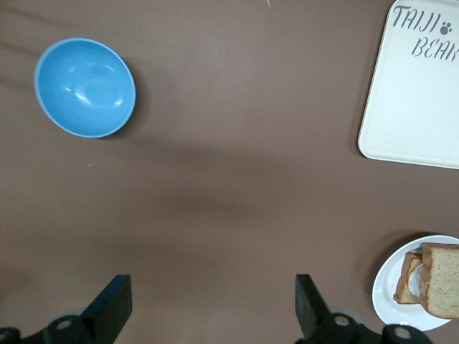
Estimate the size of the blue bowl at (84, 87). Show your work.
Actual size ~ 13.2 cm
Edge pixels: (52, 120), (117, 55)
Size in pixels = sqrt((117 - 52)**2 + (120 - 55)**2) = 92 px
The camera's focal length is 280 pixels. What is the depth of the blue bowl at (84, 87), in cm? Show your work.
Distance from the camera = focal length * actual size / size in pixels = 280 * 13.2 / 92 = 40.2 cm
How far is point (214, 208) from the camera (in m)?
0.506
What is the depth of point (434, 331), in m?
0.622
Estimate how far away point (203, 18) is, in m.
0.425
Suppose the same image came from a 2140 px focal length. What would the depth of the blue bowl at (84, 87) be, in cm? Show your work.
Distance from the camera = focal length * actual size / size in pixels = 2140 * 13.2 / 92 = 307.0 cm
